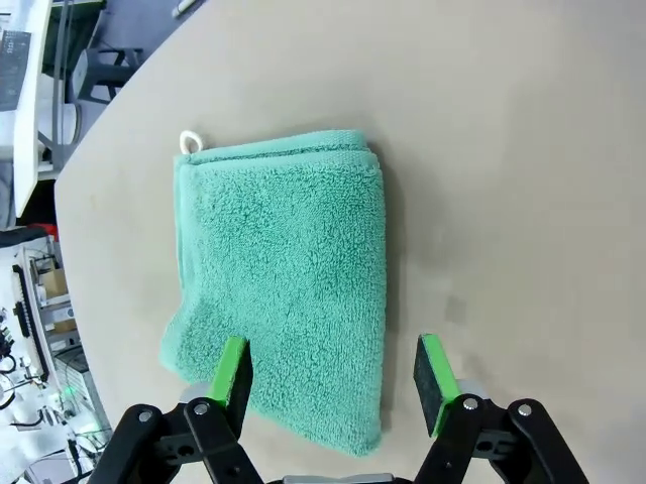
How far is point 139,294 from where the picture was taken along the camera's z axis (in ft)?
1.20

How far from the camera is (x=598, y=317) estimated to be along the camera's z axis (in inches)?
4.97

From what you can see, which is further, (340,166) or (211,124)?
(211,124)

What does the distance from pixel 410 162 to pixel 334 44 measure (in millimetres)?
82

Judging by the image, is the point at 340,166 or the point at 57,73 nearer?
the point at 340,166

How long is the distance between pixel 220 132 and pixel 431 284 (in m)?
0.18

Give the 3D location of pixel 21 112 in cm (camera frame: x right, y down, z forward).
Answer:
(-99.7, -44.4, 85.3)

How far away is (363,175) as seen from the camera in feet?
0.55

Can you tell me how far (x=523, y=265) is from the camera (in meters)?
0.14

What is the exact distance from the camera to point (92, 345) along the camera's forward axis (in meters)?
0.53

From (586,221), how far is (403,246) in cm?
9.0

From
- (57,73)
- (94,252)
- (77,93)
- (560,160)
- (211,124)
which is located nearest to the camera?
(560,160)

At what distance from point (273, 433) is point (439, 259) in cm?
19.6

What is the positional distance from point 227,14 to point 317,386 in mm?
266

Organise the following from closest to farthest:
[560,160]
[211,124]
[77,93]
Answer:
[560,160]
[211,124]
[77,93]

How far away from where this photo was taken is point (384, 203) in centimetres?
18.2

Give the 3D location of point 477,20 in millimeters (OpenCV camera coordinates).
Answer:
(72, -106, 138)

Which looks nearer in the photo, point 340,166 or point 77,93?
point 340,166

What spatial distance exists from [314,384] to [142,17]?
2.55 m

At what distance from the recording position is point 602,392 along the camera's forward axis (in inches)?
4.94

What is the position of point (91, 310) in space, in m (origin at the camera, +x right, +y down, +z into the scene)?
(-0.368, 0.100, 0.495)

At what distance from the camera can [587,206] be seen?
125 millimetres

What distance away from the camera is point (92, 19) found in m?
2.09
